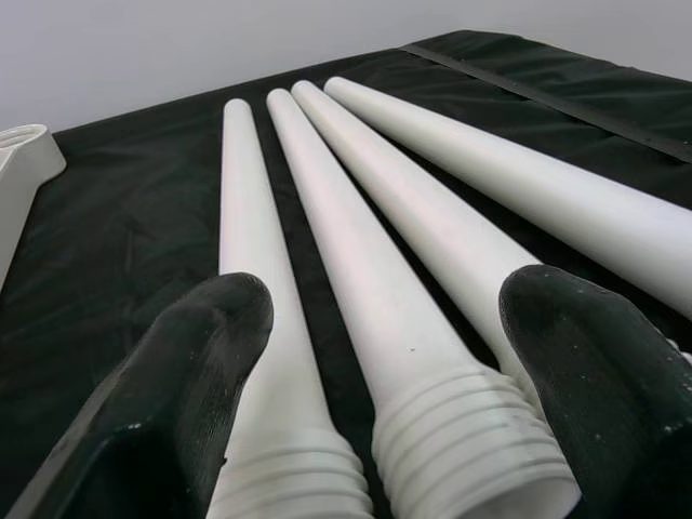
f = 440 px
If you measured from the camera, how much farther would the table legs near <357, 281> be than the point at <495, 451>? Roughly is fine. approximately 69 mm
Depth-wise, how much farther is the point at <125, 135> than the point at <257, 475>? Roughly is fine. approximately 326 mm
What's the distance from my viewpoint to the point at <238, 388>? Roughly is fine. approximately 86 mm
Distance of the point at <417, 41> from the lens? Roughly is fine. approximately 547 mm
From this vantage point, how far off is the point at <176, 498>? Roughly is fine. approximately 60 mm
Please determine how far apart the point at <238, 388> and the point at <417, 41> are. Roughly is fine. approximately 558 mm
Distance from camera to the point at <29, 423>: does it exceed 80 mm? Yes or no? yes
